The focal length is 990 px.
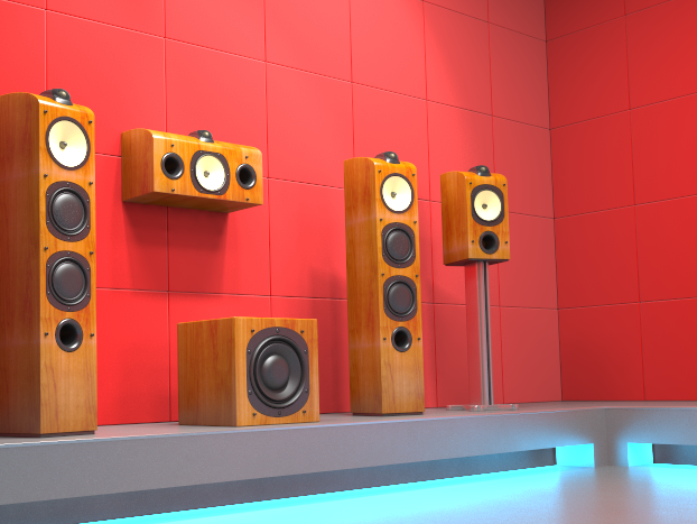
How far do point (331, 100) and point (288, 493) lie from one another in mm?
1897

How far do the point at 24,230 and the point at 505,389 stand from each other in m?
2.92

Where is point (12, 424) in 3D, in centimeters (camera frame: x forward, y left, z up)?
(288, 99, -48)

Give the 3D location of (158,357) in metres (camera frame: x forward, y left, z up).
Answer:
(3.74, 0.72, -0.36)

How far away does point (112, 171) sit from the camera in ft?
12.1

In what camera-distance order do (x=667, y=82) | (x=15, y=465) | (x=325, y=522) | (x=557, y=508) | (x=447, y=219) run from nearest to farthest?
1. (x=15, y=465)
2. (x=325, y=522)
3. (x=557, y=508)
4. (x=447, y=219)
5. (x=667, y=82)

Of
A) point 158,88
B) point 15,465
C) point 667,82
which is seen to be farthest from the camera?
point 667,82

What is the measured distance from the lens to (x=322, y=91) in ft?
14.6

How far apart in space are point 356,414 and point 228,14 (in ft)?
5.68

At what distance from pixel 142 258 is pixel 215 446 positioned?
106cm

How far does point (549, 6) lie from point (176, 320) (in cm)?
305

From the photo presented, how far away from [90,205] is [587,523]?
1.71 metres

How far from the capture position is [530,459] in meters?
4.25

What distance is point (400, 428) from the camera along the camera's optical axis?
346 cm

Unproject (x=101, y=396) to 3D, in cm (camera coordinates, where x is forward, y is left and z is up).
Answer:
(356, 90, -49)

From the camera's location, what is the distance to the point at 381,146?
4682 mm

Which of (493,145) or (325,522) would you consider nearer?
(325,522)

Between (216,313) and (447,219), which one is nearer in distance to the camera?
(216,313)

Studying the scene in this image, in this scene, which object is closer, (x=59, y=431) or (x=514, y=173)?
(x=59, y=431)

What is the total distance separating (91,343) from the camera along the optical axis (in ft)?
9.74

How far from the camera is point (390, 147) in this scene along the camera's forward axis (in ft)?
15.5

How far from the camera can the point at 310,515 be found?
2.89m

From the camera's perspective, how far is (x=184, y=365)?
3452 mm
